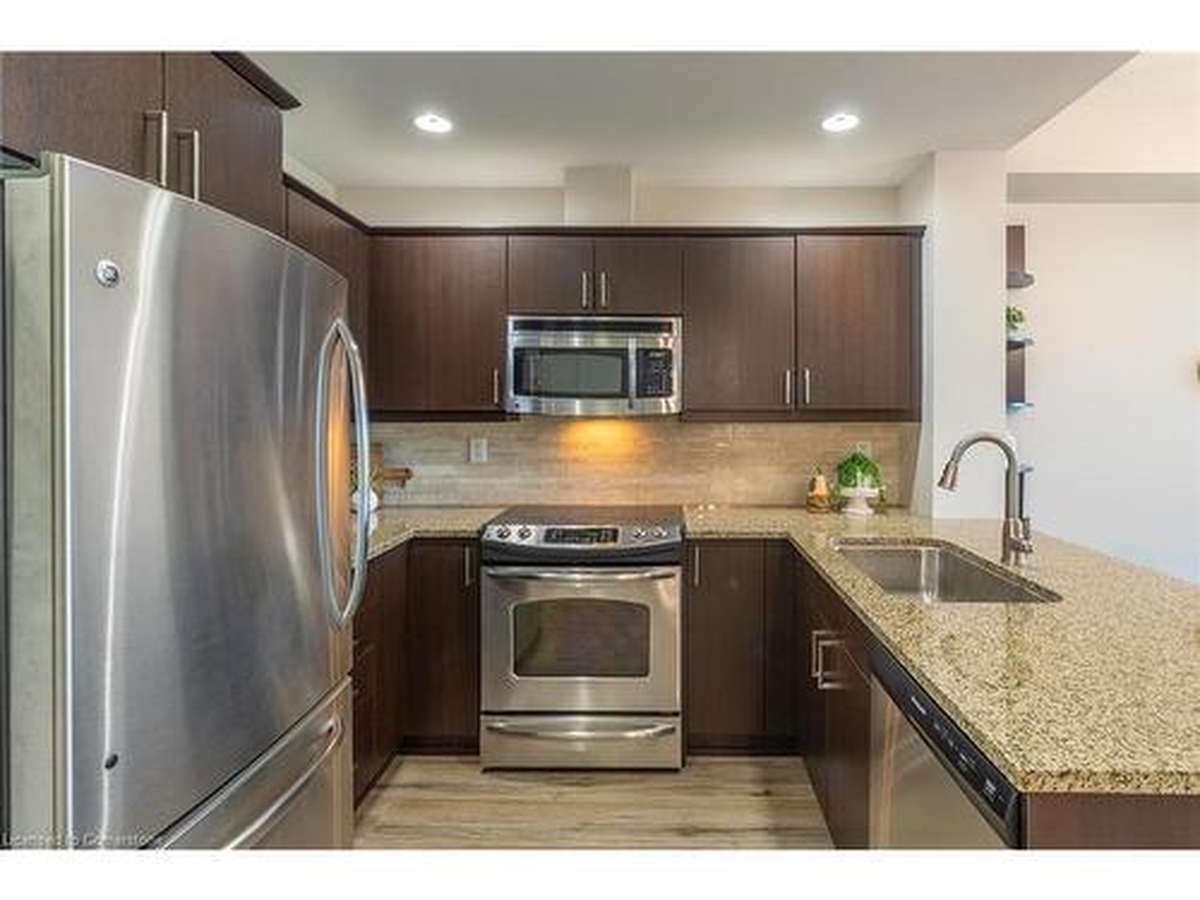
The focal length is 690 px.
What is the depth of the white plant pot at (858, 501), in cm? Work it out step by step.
Opposite edges: (841, 494), (879, 494)
Physical span ≈ 17.1 cm
Span in the image = 879 - 841 = 38 px
Distance = focal length · physical span / span in the image = 690 · 17.1 / 38 = 310.5 cm
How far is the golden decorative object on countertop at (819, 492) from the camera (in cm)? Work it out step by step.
Opposite edges: (821, 469), (817, 511)
Physical span ≈ 19.8 cm
Span in the image = √((821 - 817)² + (511 - 469)²) = 42 px
Distance = focal length · physical span / span in the image = 690 · 19.8 / 42 = 325.3 cm
